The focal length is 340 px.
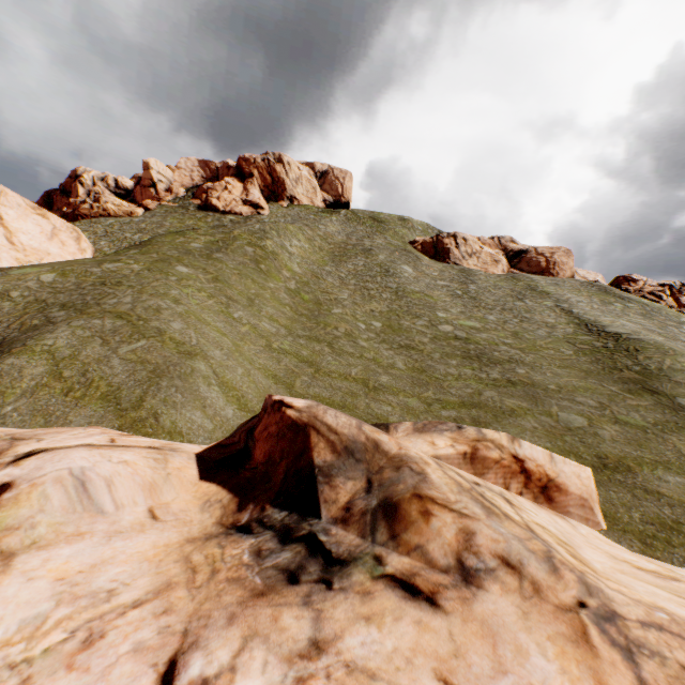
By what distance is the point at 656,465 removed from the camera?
12641 millimetres

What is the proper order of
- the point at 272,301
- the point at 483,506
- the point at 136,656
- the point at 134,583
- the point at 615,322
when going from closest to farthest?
the point at 136,656, the point at 134,583, the point at 483,506, the point at 272,301, the point at 615,322

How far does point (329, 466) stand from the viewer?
798cm

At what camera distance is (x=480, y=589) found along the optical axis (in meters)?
5.33

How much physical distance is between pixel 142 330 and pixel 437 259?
48.9m

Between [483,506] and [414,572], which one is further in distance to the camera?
[483,506]

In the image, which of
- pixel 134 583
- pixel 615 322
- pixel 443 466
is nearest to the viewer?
pixel 134 583

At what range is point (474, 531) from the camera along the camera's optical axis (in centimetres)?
609

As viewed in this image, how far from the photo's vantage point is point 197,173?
73.1m

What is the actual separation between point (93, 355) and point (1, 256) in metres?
15.8

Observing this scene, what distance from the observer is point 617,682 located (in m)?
4.01

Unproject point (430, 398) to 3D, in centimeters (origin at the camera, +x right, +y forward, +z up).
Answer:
(456, 1767, -290)

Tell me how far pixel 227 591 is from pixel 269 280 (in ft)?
82.9

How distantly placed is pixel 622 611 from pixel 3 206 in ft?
109

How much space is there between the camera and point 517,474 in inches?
392

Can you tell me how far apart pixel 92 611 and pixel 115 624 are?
0.53 m

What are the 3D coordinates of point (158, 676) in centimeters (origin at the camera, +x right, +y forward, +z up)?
(-214, 400, -391)

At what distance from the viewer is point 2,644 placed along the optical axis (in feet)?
13.9

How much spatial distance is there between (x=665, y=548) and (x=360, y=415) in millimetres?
10189

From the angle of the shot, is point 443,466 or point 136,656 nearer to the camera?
point 136,656

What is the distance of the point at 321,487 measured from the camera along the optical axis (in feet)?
24.7

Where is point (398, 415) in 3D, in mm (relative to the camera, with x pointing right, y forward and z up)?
(2574, 15688, -3358)

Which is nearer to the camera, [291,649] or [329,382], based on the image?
[291,649]
